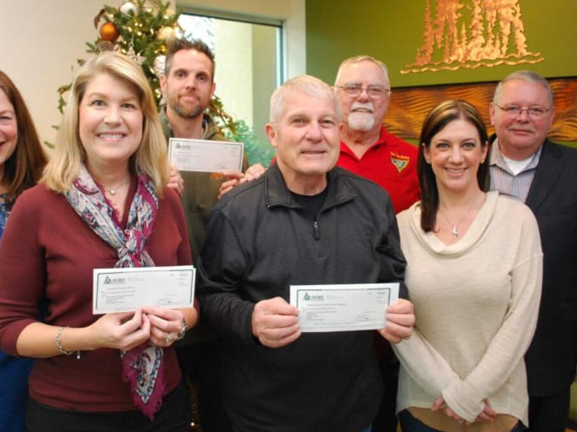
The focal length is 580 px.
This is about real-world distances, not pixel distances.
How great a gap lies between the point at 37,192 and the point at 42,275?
203mm

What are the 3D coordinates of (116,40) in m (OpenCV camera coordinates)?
(-1.13, -1.15, 3.70)

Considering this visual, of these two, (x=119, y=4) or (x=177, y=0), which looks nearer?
(x=119, y=4)

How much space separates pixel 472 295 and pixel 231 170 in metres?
0.93

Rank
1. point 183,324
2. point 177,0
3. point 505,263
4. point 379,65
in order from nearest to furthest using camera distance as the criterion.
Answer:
point 183,324
point 505,263
point 379,65
point 177,0

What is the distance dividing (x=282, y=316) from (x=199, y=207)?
0.88 metres

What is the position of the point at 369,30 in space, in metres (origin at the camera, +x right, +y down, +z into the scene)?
(0.71, -1.64, 5.07)

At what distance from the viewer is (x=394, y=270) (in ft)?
5.54

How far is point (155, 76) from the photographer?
142 inches

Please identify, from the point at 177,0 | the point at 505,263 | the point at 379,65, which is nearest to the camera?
the point at 505,263

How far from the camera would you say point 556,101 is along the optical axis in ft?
13.4

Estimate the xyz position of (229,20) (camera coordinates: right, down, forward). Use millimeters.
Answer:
(-589, -1937, 5638)

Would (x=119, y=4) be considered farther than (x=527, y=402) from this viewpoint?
Yes

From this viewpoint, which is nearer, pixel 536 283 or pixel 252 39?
pixel 536 283

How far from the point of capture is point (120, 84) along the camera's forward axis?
4.63 feet

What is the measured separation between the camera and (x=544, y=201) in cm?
206

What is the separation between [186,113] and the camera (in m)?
2.20

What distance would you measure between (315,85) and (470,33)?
130 inches

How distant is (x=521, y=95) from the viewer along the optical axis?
7.21 ft

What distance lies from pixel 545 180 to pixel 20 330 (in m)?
1.75

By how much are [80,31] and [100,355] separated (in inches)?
127

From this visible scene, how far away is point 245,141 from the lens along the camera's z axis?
4857 millimetres

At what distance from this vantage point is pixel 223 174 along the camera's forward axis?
215 centimetres
